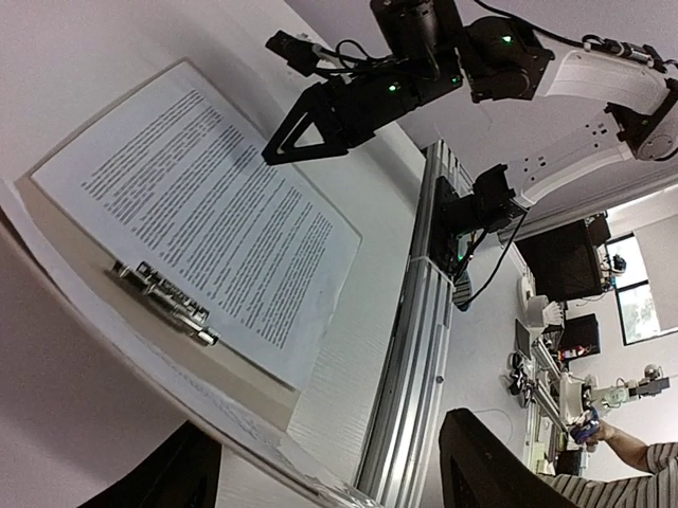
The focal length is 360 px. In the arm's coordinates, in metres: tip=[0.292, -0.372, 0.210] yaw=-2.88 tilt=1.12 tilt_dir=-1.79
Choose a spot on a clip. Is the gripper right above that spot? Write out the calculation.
Clip: pixel (164, 302)
Spot straight below the gripper: (142, 411)
Gap right in the picture: about 0.005 m
Gap up in the picture: about 0.089 m
Picture right, in the arm's axes = (cos(yaw), sin(yaw)) = (cos(-2.88), sin(-2.88)) = (-0.966, -0.259)
Picture up, in the arm's axes = (-sin(yaw), cos(yaw)) = (0.259, -0.966)
Move = gap right * picture right + gap up * picture up = 0.005 * (-0.966, -0.259) + 0.089 * (0.259, -0.966) = (0.018, -0.087) m
New position = tip + move = (0.292, -0.372) + (0.018, -0.087) = (0.310, -0.459) m
Distance to move = sqrt(0.018^2 + (-0.087)^2) = 0.089 m
Lined up (within 0.02 m)? 0.089 >= 0.02, so no
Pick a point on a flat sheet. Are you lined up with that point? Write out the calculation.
Flat sheet: pixel (212, 222)
Spot straight below the gripper: (142, 411)
Gap right in the picture: about 0.034 m
Gap up in the picture: about 0.172 m
Picture right, in the arm's axes = (cos(yaw), sin(yaw)) = (cos(-2.88), sin(-2.88)) = (-0.966, -0.259)
Picture up, in the arm's axes = (-sin(yaw), cos(yaw)) = (0.259, -0.966)
Move = gap right * picture right + gap up * picture up = 0.034 * (-0.966, -0.259) + 0.172 * (0.259, -0.966) = (0.012, -0.175) m
New position = tip + move = (0.292, -0.372) + (0.012, -0.175) = (0.304, -0.547) m
Distance to move = sqrt(0.012^2 + (-0.175)^2) = 0.175 m
Lined up (within 0.02 m)? 0.175 >= 0.02, so no
